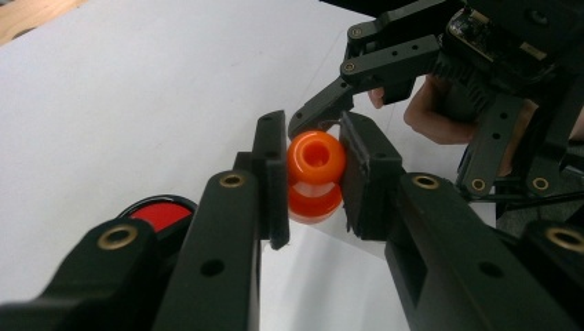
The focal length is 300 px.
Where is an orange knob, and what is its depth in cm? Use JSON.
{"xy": [314, 151], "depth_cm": 10.6}
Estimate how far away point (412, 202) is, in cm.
7.0
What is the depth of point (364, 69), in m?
0.150
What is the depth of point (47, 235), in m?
0.197
